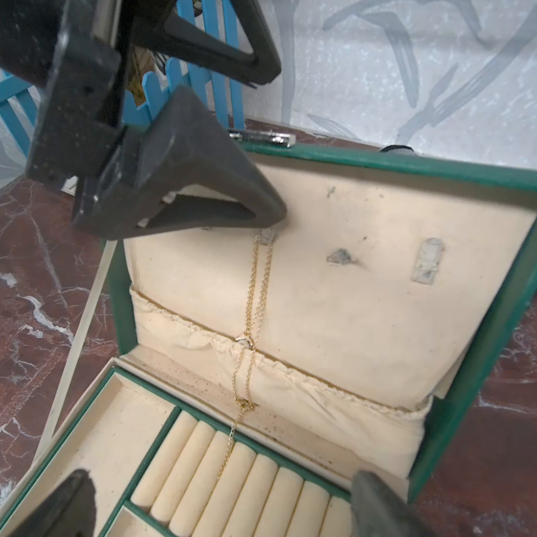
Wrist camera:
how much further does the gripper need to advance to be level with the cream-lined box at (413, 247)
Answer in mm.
76

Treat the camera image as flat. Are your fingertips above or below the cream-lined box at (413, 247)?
below

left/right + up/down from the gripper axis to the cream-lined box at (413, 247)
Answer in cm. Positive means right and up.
[8.3, 4.1]

